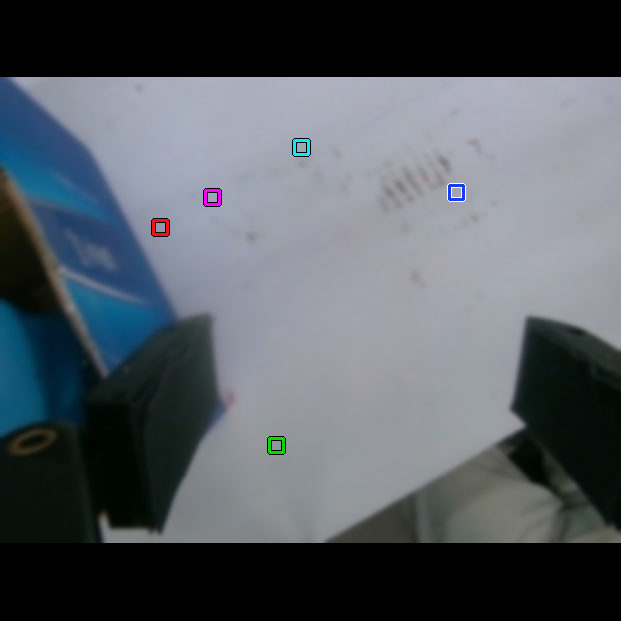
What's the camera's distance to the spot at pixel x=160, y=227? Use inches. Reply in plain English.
The spot at pixel x=160, y=227 is at a depth of 13.9 inches.
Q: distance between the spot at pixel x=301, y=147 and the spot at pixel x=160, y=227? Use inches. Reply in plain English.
Between the spot at pixel x=301, y=147 and the spot at pixel x=160, y=227, the distance is 5.4 inches.
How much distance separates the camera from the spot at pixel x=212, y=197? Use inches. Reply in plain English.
The spot at pixel x=212, y=197 has a depth from the camera of 14.0 inches.
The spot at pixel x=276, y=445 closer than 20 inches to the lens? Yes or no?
yes
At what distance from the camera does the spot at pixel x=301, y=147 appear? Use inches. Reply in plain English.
The distance from the camera to the spot at pixel x=301, y=147 is 14.2 inches.
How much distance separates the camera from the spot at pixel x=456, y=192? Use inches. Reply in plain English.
The spot at pixel x=456, y=192 lies at roughly 14.4 inches from the camera.
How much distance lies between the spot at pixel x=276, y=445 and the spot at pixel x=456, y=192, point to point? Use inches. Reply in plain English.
A string stretched from the spot at pixel x=276, y=445 to the spot at pixel x=456, y=192 would measure 10.5 inches.
